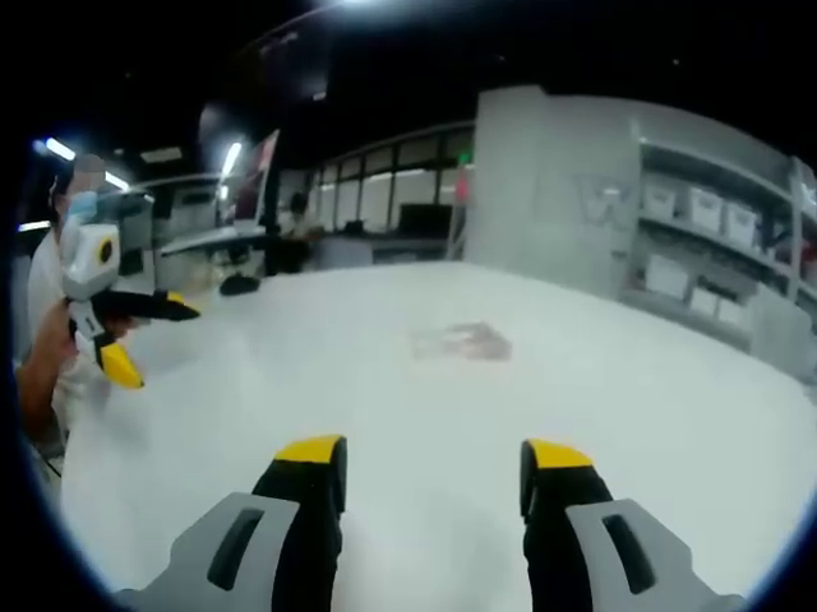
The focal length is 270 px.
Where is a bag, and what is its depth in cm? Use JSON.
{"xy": [460, 342], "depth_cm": 37.4}
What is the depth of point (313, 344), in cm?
32.5
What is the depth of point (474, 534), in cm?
11.7
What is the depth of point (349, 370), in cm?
27.9
